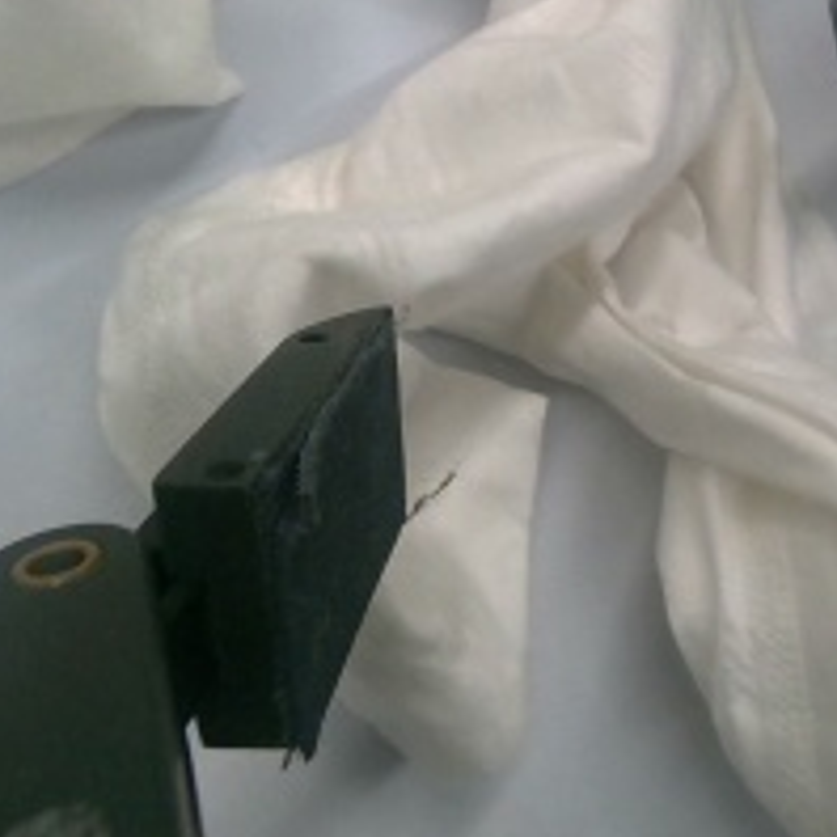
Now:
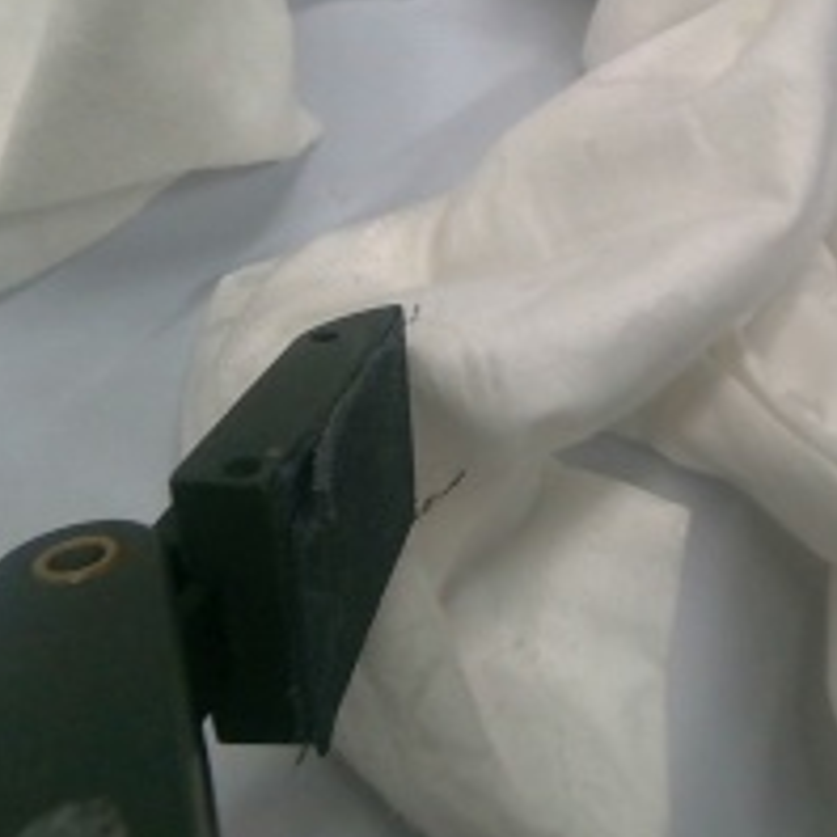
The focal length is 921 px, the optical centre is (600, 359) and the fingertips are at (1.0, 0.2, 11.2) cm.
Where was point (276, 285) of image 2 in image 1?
[192, 207]
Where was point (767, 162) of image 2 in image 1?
[622, 106]
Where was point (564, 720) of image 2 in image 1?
[443, 566]
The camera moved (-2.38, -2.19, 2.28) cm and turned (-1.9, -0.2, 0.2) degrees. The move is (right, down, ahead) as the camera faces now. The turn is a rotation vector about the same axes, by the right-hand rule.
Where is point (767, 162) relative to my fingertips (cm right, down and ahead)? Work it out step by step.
Match in image 1: (622, 106)
Lens distortion: small
Corrected for the turn = (622, 106) rotated by (1.9, 0.2, -0.2) degrees = (625, 73)
Disparity in x = 625 - 767 = -142 px
Pixels from centre = 625 - 600 = 25 px
Depth = (focal length × move right - pixels from centre × move ahead) / disparity = (921 × (-2.38) - 25 × 2.28) / (-142) = (-2191.98 - 57) / (-142) = -2248.98 / (-142) = 15.8 cm
Right of the camera = (x - centre x) × depth / focal length = (767 - 600) × 15.8 / 921 = 2.9 cm
Down from the camera = (y - centre y) × depth / focal length = (162 - 359) × 15.8 / 921 = -3.4 cm
From the fingertips = (right, down, depth) - fingertips = (2.9, -3.4, 15.8) - (1.0, 0.2, 11.2) = (1.9, -3.6, 4.6) cm
Would the fingertips close on that exact spot? no
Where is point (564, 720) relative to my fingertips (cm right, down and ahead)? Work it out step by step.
Match in image 1: (443, 566)
Lens distortion: small
Corrected for the turn = (443, 566) rotated by (1.9, 0.2, -0.2) degrees = (448, 535)
Disparity in y = 535 - 720 = -185 px
Pixels from centre = 535 - 359 = 176 px
Depth = (focal length × move down - pixels from centre × move ahead) / disparity = (921 × (-2.19) - 176 × 2.28) / (-185) = (-2016.99 - 401.28) / (-185) = -2418.27 / (-185) = 13.1 cm
Right of the camera = (x - centre x) × depth / focal length = (564 - 600) × 13.1 / 921 = -0.5 cm
Down from the camera = (y - centre y) × depth / focal length = (720 - 359) × 13.1 / 921 = 5.1 cm
From the fingertips = (right, down, depth) - fingertips = (-0.5, 5.1, 13.1) - (1.0, 0.2, 11.2) = (-1.5, 4.9, 1.9) cm
Would the fingertips close on that exact spot? no
